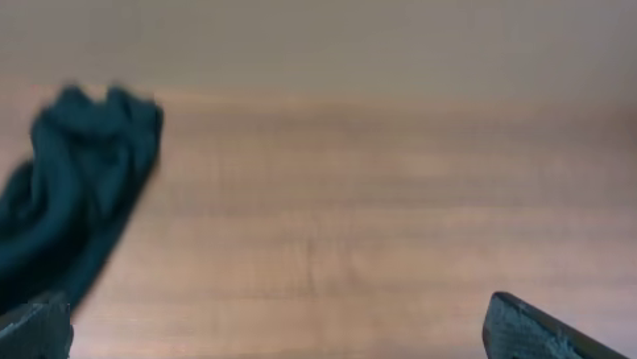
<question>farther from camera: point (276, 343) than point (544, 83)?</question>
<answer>no</answer>
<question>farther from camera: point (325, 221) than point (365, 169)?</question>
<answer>no</answer>
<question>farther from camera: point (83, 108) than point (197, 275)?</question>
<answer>yes</answer>
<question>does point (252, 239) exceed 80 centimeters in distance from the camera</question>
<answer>no</answer>
